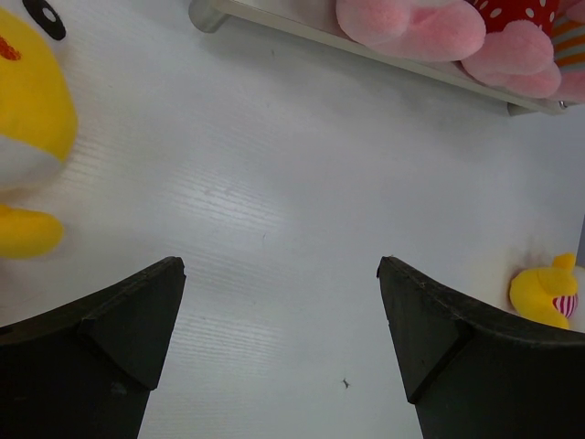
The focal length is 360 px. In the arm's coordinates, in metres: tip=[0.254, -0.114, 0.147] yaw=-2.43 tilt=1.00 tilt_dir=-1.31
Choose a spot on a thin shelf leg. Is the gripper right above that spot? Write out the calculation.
Thin shelf leg: pixel (206, 17)
Going straight down, the gripper lands at: (183, 243)
Gap right in the picture ≈ 0.012 m
Gap up in the picture ≈ 0.159 m
Picture right, in the arm's axes = (cos(yaw), sin(yaw)) = (cos(-2.43), sin(-2.43)) = (-0.757, -0.653)
Picture up, in the arm's axes = (-sin(yaw), cos(yaw)) = (0.653, -0.757)
Move = gap right × picture right + gap up × picture up = 0.012 × (-0.757, -0.653) + 0.159 × (0.653, -0.757) = (0.095, -0.128) m
New position = tip + move = (0.254, -0.114) + (0.095, -0.128) = (0.349, -0.242) m
Length of the move = √(0.095² + (-0.128)²) = 0.159 m
Lined up (within 0.02 m)? 0.159 ≥ 0.02, so no
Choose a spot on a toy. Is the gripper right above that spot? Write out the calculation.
Toy: pixel (413, 29)
Going straight down, the gripper lands at: (183, 243)
Gap right in the picture ≈ 0.113 m
Gap up in the picture ≈ 0.137 m
Picture right, in the arm's axes = (cos(yaw), sin(yaw)) = (cos(-2.43), sin(-2.43)) = (-0.757, -0.653)
Picture up, in the arm's axes = (-sin(yaw), cos(yaw)) = (0.653, -0.757)
Move = gap right × picture right + gap up × picture up = 0.113 × (-0.757, -0.653) + 0.137 × (0.653, -0.757) = (0.004, -0.177) m
New position = tip + move = (0.254, -0.114) + (0.004, -0.177) = (0.258, -0.291) m
Length of the move = √(0.004² + (-0.177)²) = 0.177 m
Lined up (within 0.02 m)? 0.177 ≥ 0.02, so no
